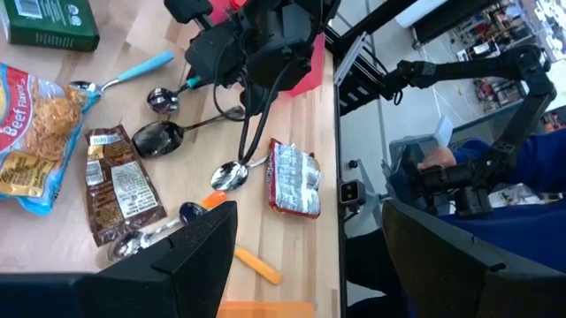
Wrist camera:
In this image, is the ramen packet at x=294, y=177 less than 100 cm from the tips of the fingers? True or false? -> true
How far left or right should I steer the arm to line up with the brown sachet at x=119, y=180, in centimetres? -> left by 19.8
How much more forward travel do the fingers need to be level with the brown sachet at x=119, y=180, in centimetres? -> 19.8
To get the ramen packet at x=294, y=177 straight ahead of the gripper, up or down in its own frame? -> down
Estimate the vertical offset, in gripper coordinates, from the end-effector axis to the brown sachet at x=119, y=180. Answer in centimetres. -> down by 7.5
